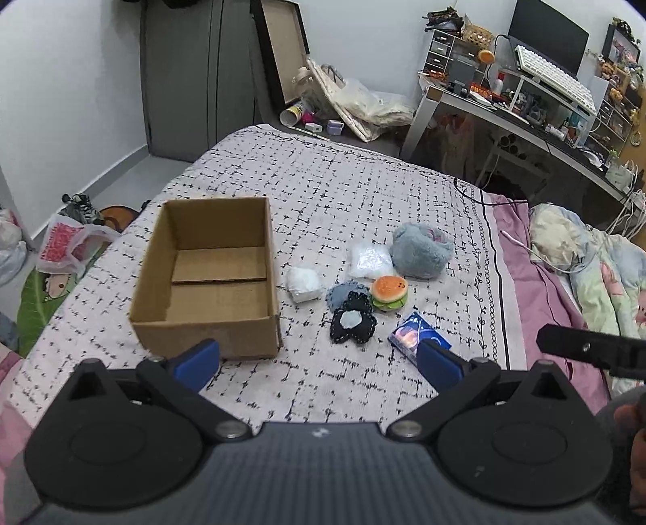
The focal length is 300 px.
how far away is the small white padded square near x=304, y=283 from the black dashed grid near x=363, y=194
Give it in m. About 0.299 metres apart.
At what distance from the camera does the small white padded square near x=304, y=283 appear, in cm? It's about 39.1 centimetres away.
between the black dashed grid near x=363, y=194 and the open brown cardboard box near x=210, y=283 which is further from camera The farther one is the black dashed grid.
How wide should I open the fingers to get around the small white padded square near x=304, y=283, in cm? Somewhere near 4.7 centimetres.
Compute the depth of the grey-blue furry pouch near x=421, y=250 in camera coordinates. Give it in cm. Depth: 40.9 centimetres.
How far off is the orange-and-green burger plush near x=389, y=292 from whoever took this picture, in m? That's 0.378 metres.
